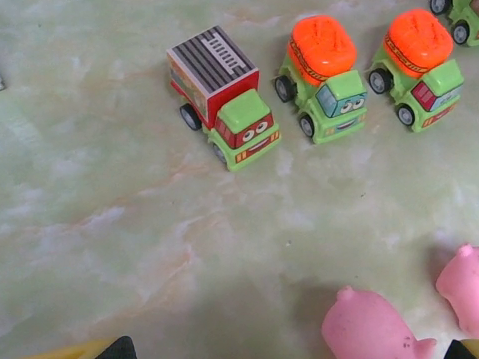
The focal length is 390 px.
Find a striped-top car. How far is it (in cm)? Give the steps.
Position in the image: (214, 78)
Edges: (192, 37), (253, 160)
Span in pixels = √((253 − 192)² + (160 − 37)²) = 137 px
Physical span ≈ 5.6 cm
Distance from the camera = focal length × physical span ÷ span in pixels = 390 × 5.6 ÷ 137 = 15.9 cm
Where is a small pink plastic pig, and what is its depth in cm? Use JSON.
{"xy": [381, 358], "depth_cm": 14.0}
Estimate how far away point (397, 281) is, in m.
0.176
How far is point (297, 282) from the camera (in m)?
0.170
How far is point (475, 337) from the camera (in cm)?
16.2
